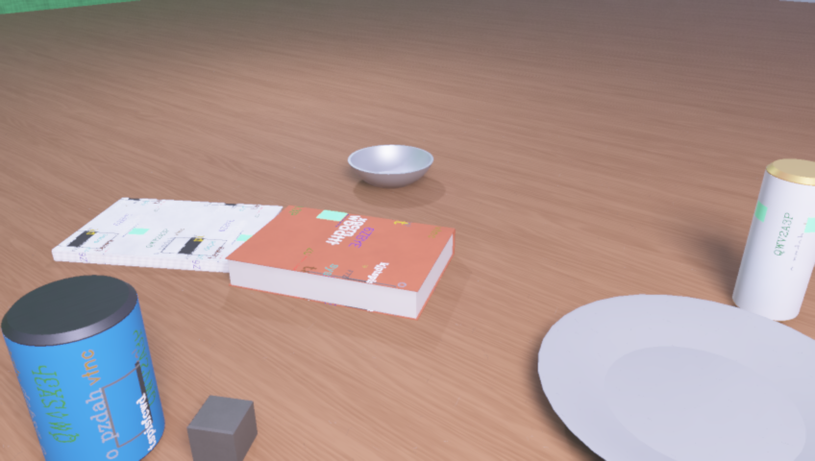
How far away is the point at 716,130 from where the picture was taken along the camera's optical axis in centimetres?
105.6

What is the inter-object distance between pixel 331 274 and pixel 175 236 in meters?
0.210

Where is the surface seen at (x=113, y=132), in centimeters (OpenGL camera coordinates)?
(-48.1, 16.1, -104.9)

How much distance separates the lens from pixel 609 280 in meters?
0.620

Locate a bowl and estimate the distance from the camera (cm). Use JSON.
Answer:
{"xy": [390, 163], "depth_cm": 88.3}

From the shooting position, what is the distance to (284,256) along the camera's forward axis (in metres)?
0.601

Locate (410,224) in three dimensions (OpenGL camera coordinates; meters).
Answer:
(0.003, 0.006, -0.665)

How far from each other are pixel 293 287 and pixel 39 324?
250 millimetres

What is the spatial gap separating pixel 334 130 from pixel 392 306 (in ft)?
1.826

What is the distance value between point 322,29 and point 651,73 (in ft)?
3.369

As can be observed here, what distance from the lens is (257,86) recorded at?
1326mm

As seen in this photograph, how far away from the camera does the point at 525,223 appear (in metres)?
0.736

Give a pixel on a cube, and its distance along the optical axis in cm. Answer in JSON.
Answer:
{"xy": [222, 429], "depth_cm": 39.7}

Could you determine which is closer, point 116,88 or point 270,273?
point 270,273

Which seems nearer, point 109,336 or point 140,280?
point 109,336

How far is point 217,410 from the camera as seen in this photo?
41.3cm

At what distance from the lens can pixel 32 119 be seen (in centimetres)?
111.4

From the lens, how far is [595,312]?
1.755ft

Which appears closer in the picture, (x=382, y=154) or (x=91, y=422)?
(x=91, y=422)
